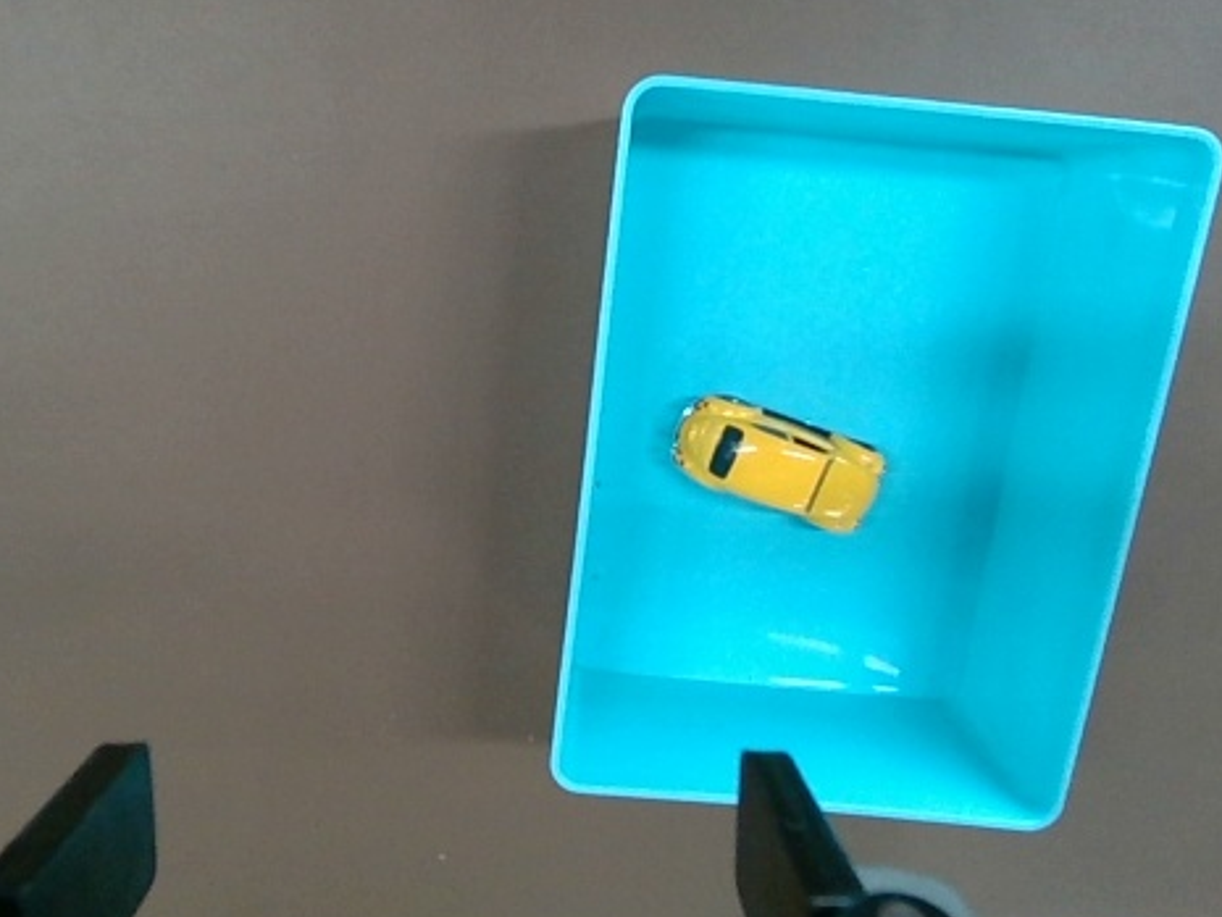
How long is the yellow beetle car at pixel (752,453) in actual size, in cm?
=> 10.2
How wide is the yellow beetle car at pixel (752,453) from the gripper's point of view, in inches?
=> 1.8
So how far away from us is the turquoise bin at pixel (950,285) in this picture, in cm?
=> 51.0
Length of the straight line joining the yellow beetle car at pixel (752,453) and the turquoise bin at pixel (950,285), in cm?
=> 13.3
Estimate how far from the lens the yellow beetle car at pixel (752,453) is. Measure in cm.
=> 49.6
